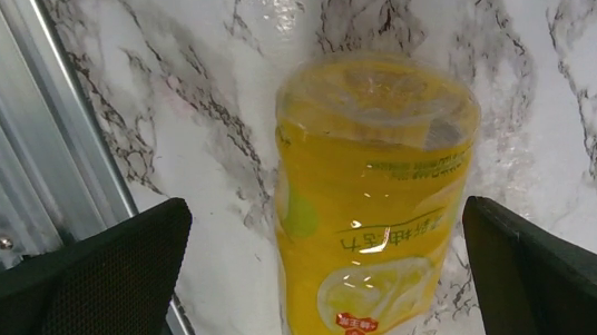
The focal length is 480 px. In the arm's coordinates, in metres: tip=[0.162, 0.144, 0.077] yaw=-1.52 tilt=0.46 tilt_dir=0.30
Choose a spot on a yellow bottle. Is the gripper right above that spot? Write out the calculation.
Yellow bottle: at (378, 118)
Where the gripper would land: (324, 207)
Gap right in the picture ~ 0.014 m
Gap up in the picture ~ 0.027 m
Picture right, in the arm's axes = (cos(yaw), sin(yaw)) = (cos(-1.52), sin(-1.52)) = (0.051, -0.999)
Picture up, in the arm's axes = (-sin(yaw), cos(yaw)) = (0.999, 0.051)
Move = gap right * picture right + gap up * picture up = 0.014 * (0.051, -0.999) + 0.027 * (0.999, 0.051) = (0.028, -0.013) m
New position = tip + move = (0.162, 0.144) + (0.028, -0.013) = (0.190, 0.131) m
Length of the move = sqrt(0.028**2 + (-0.013)**2) = 0.031 m
Lined up (within 0.02 m)? 0.031 >= 0.02, so no
